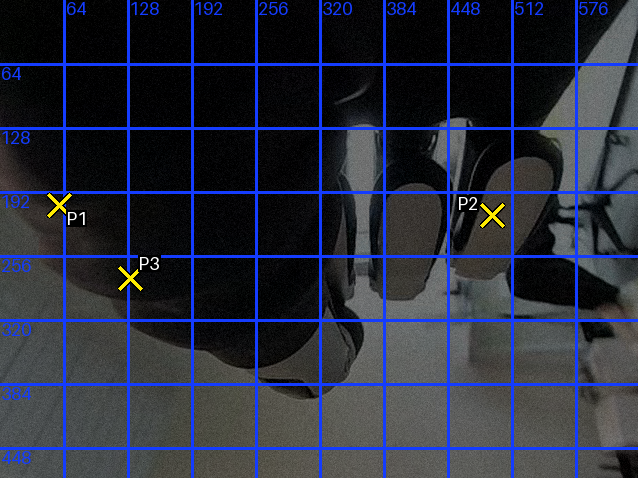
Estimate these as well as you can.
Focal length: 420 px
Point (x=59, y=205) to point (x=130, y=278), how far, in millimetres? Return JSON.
{"answer_mm": 14}
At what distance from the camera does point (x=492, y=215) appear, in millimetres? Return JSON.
{"answer_mm": 94}
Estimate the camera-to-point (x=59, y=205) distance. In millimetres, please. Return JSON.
{"answer_mm": 60}
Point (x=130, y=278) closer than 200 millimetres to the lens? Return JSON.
{"answer": true}
